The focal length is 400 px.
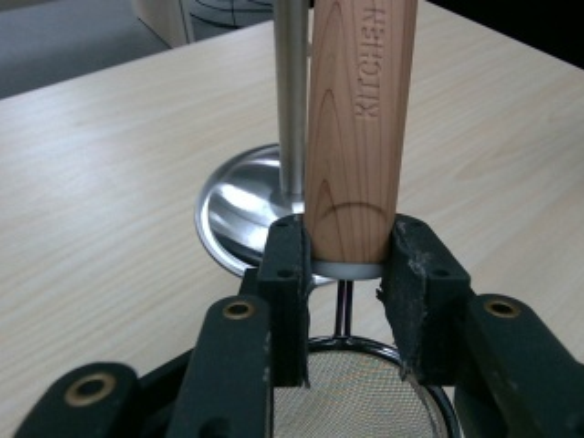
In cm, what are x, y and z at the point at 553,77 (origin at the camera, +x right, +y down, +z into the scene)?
(31.3, -16.9, 45.2)

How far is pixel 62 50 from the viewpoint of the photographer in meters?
1.731

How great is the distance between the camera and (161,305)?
0.246m

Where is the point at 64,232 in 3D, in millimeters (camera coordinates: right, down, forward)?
(-157, 10, 281)

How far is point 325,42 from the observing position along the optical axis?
89 millimetres

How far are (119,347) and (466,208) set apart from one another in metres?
0.259

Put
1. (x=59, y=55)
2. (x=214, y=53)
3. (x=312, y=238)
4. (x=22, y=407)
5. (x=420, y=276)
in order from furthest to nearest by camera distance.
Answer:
(x=59, y=55)
(x=214, y=53)
(x=22, y=407)
(x=312, y=238)
(x=420, y=276)

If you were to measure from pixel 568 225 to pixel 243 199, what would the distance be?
0.251m

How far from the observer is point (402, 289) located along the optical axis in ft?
0.289

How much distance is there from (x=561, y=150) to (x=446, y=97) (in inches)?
4.84

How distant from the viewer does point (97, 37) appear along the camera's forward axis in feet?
5.962

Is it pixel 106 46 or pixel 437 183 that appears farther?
pixel 106 46

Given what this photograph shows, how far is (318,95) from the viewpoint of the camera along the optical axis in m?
0.093

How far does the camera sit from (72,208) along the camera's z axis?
295mm

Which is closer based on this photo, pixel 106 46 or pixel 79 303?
pixel 79 303

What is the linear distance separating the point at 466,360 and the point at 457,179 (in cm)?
28.2

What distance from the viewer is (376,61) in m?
0.088

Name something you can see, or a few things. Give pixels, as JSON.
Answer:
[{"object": "small mesh strainer", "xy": [360, 396]}]
